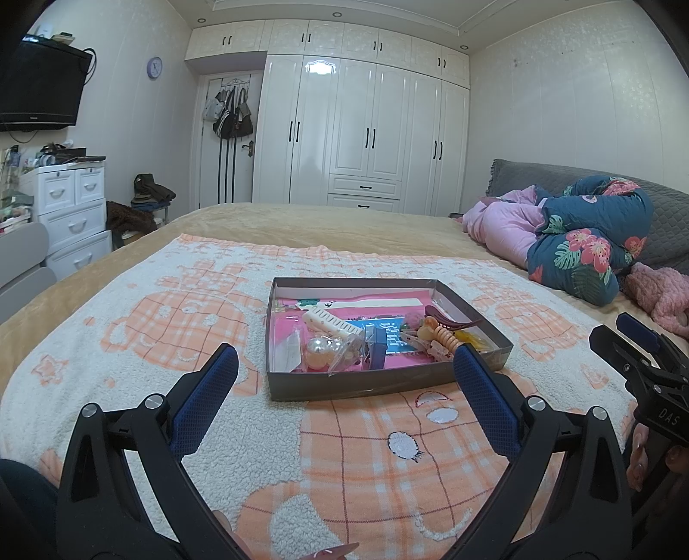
The white wardrobe located at (x=366, y=129) lies at roughly 251.7 centimetres from the camera.
Judging by eye, the tray located at (x=366, y=385) is 24.5 centimetres from the camera.
The orange-and-white checked blanket located at (x=387, y=452) lies at roughly 18.5 centimetres from the camera.
From the lens, the small blue box located at (x=378, y=351) is about 27.9 centimetres away.
Comparing the surface at (x=446, y=159) with the pearl ornament located at (x=321, y=351), the object at greater depth is the surface at (x=446, y=159).
Between the cream comb clip located at (x=331, y=323) and the surface at (x=357, y=94), the more distant from the lens is the surface at (x=357, y=94).
As the crow flies, the surface at (x=446, y=159) to the surface at (x=357, y=94) is 124.7 centimetres.
Given the surface at (x=150, y=306) and the surface at (x=315, y=57), the farther one from the lens is the surface at (x=315, y=57).
